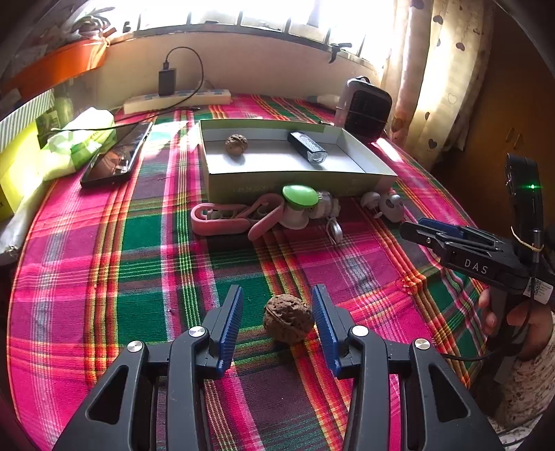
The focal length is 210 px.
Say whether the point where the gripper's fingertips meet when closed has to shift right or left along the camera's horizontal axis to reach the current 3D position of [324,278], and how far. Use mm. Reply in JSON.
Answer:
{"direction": "right", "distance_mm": 38}

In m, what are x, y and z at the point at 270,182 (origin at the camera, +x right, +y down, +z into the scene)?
(-0.006, -0.048, 0.189)

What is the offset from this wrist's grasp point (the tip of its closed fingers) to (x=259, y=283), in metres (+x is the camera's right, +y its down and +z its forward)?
(-0.013, 0.000, 0.021)

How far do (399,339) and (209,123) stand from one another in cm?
32.7

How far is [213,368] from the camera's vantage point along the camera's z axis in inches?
2.43

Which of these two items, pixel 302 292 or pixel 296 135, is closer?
pixel 302 292

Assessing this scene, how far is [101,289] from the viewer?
0.379ft

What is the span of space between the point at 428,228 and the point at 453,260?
52 mm

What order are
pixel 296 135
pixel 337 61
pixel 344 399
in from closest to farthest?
pixel 344 399 → pixel 296 135 → pixel 337 61

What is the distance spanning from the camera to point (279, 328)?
114mm

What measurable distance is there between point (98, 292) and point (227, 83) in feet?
1.955

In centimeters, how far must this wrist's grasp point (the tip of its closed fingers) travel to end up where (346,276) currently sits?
7.0

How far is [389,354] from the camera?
6.5 centimetres

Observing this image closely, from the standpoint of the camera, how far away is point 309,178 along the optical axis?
0.663 ft

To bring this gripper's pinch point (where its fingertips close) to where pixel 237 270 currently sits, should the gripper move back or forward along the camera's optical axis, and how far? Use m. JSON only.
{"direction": "forward", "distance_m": 0.024}

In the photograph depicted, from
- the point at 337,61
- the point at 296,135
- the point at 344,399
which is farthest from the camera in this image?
the point at 337,61

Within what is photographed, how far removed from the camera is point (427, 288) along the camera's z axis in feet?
0.584

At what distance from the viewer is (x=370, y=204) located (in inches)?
8.97

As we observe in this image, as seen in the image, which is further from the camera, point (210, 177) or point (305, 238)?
point (305, 238)

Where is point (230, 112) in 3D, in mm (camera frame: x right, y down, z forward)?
(-94, -245, 368)

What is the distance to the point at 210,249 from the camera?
161mm

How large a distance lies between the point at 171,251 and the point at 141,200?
75 mm

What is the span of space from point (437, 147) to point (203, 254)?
1.074m

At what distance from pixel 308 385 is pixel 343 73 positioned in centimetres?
79.3

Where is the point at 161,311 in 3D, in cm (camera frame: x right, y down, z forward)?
(-7.7, 5.0, 12.0)

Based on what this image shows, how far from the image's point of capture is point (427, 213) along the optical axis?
27.9 cm

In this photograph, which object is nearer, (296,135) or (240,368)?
(240,368)
